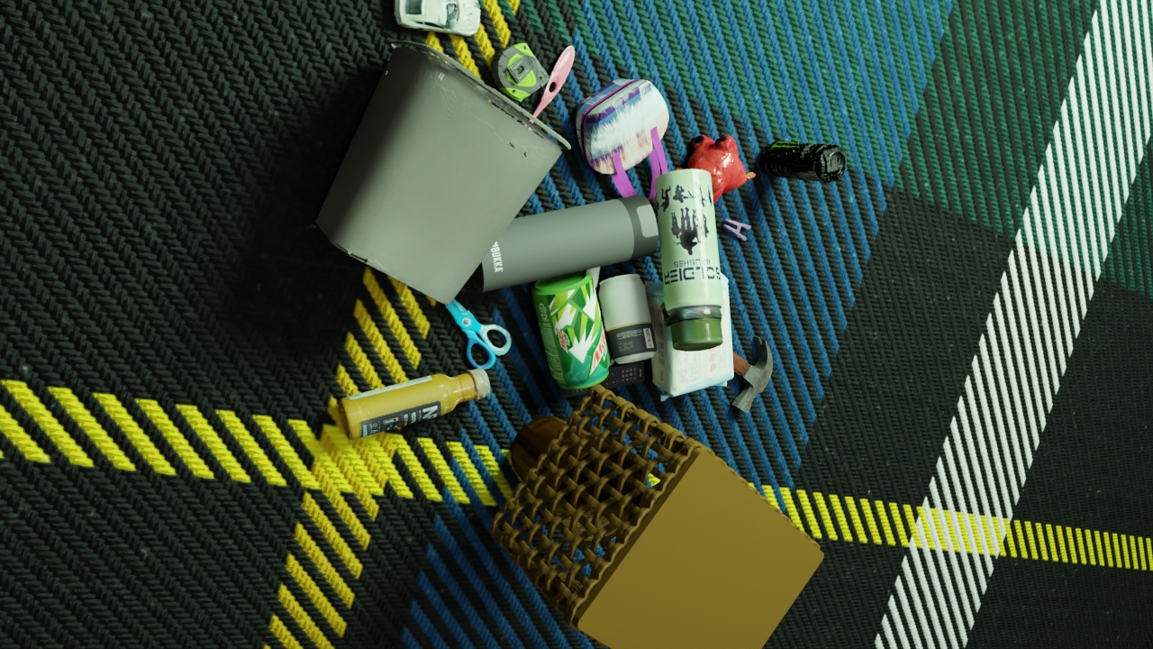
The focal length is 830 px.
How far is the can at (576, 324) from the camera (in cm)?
110.5
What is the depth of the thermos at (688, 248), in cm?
108.2
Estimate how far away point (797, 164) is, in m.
1.161
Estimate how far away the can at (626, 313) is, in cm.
113.4
